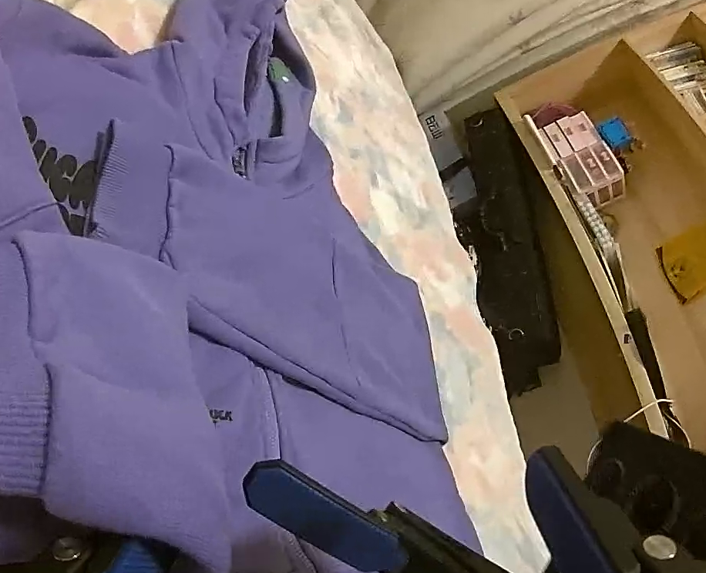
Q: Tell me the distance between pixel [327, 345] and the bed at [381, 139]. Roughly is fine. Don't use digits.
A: Five hundred forty millimetres
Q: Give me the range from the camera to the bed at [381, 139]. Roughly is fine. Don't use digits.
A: Eight hundred eleven millimetres
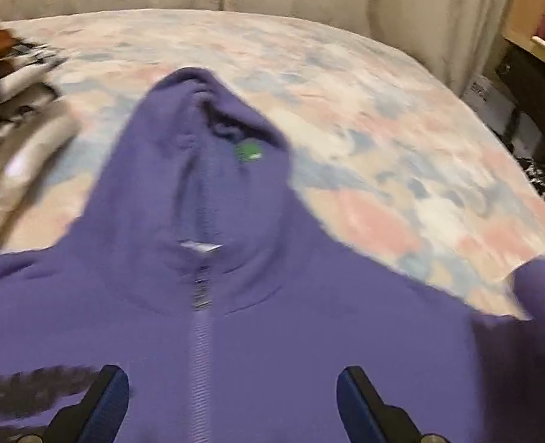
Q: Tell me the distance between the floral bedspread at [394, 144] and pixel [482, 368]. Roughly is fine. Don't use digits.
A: Three hundred seventy-four millimetres
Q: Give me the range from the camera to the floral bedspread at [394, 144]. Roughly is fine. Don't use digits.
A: Five hundred fifty-five millimetres
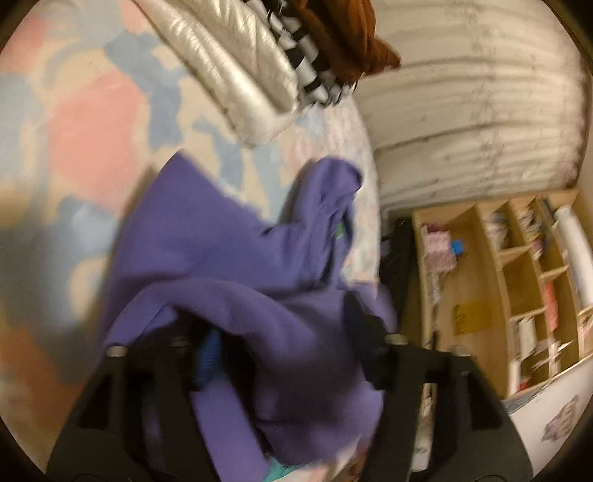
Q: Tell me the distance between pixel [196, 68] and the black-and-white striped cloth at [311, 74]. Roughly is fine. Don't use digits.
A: One hundred eighteen millimetres
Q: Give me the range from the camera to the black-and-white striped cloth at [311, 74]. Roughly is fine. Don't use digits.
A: One hundred ninety-eight millimetres
